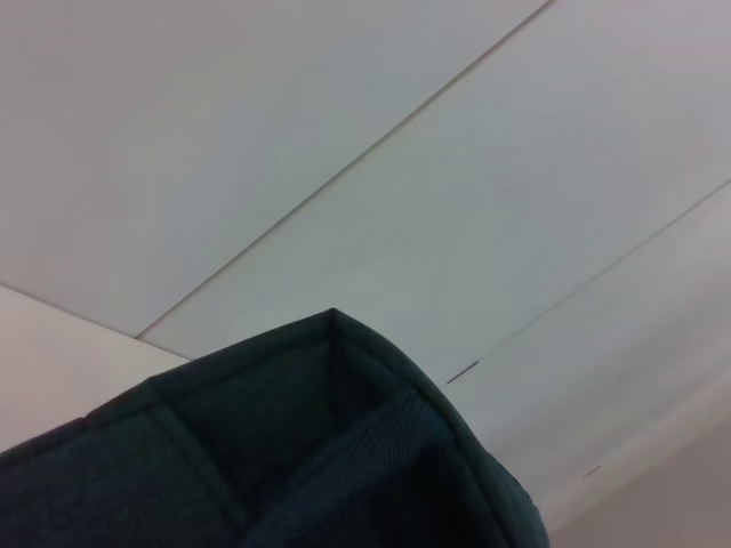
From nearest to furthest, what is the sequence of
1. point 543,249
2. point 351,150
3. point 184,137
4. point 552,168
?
1. point 184,137
2. point 351,150
3. point 552,168
4. point 543,249

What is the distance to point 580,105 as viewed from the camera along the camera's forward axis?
505 millimetres

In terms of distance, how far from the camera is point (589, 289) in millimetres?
737

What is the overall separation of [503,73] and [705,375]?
3.048 ft

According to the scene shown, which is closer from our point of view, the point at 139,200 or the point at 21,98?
the point at 21,98

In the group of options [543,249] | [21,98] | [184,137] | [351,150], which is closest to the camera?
[21,98]

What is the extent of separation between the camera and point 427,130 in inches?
17.99

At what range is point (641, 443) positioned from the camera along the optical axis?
4.430 ft

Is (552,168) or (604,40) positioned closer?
(604,40)

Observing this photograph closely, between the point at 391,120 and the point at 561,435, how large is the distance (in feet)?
2.61

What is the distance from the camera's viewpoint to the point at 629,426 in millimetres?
1221

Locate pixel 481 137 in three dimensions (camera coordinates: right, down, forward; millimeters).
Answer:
(85, -97, 484)

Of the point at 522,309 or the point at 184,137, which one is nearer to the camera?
the point at 184,137

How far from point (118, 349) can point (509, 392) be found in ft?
1.74

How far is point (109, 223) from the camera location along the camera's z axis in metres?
0.40

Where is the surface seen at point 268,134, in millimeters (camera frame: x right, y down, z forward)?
(-52, -83, 404)

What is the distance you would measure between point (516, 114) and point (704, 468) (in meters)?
1.39

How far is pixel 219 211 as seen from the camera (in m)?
0.43

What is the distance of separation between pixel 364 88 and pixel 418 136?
0.06 m

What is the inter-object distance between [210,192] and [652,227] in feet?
1.54

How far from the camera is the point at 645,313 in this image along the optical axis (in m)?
0.86

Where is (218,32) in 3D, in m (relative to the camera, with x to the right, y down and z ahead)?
(-0.069, -0.121, 0.346)

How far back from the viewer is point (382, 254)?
53.5cm
